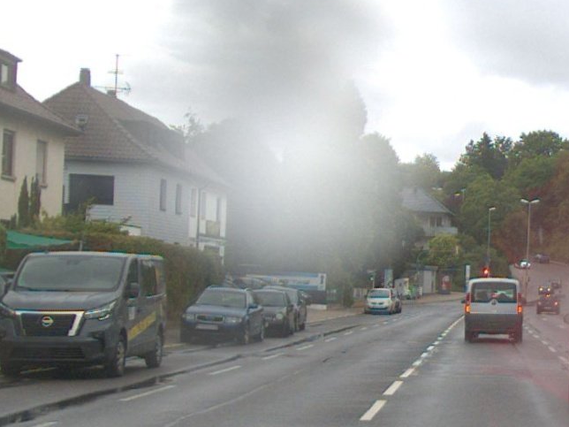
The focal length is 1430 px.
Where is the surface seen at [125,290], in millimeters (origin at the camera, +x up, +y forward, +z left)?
(-1195, 23772, 2520)

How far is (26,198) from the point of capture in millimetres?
45906

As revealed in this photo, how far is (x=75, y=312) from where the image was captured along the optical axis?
75.1 feet

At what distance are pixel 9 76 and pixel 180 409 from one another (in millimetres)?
36359

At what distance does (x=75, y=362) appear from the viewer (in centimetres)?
2289

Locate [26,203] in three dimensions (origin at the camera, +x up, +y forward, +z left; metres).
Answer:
(0.26, 45.89, 7.80)

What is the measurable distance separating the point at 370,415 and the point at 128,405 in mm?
3340

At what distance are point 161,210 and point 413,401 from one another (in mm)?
52863

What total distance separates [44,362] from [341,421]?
771 centimetres

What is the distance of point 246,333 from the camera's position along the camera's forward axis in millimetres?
38525

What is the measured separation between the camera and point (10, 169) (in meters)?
50.2

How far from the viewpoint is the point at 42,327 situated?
74.6 feet

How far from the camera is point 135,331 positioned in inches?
948

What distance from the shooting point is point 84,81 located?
73.3 meters

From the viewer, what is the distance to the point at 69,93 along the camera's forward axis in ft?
237

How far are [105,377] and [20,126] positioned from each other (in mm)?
27016

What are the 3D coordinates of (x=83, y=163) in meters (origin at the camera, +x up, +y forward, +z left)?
(2.14, 68.85, 9.15)

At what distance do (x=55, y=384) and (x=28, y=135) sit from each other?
29.4 m
